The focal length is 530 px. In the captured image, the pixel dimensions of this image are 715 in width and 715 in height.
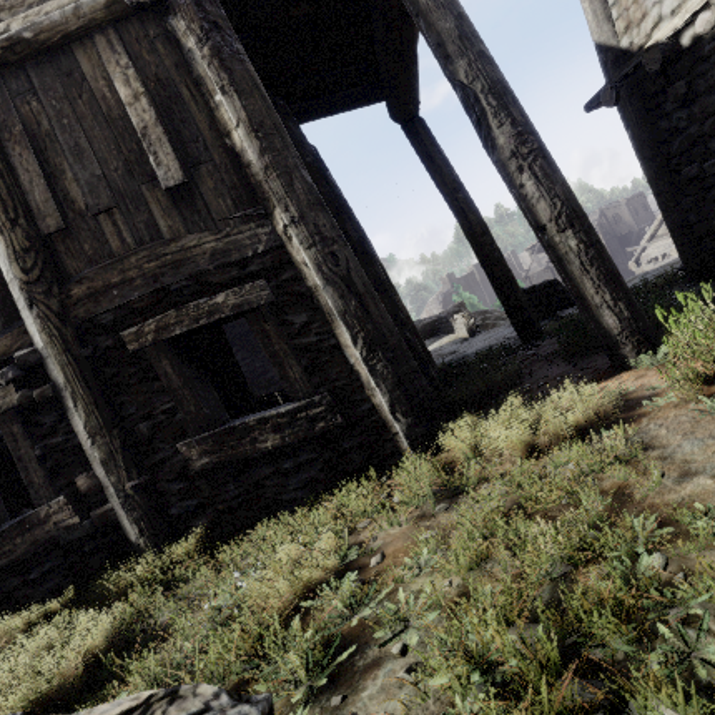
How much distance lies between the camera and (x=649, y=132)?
6.75 m

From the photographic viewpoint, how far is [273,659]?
2.51 meters

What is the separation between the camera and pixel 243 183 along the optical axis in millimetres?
4775

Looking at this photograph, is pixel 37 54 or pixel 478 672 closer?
pixel 478 672

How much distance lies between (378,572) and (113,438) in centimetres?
304

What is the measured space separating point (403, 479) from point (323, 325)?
1527mm

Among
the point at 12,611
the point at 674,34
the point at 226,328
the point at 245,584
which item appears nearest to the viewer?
the point at 245,584

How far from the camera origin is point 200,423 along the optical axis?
495 cm

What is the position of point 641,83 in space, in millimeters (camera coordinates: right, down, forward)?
(3865, -3727, 6607)

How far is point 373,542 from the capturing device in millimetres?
3414

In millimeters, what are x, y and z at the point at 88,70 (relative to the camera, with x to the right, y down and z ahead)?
(-2446, -2660, 4964)

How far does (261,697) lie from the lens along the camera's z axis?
983 millimetres

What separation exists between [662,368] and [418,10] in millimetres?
3719

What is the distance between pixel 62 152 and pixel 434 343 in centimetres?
1516

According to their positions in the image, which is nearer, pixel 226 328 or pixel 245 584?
pixel 245 584

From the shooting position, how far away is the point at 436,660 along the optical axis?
1929 millimetres

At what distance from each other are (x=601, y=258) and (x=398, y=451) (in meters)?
2.40

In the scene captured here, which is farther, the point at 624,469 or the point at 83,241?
the point at 83,241

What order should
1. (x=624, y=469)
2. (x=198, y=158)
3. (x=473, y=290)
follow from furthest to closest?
(x=473, y=290) → (x=198, y=158) → (x=624, y=469)

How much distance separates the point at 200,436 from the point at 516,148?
12.1ft

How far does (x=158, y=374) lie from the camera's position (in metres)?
4.98

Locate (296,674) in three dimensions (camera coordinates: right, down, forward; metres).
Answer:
(-0.22, 1.22, 2.21)

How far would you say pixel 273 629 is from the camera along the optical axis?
2826mm
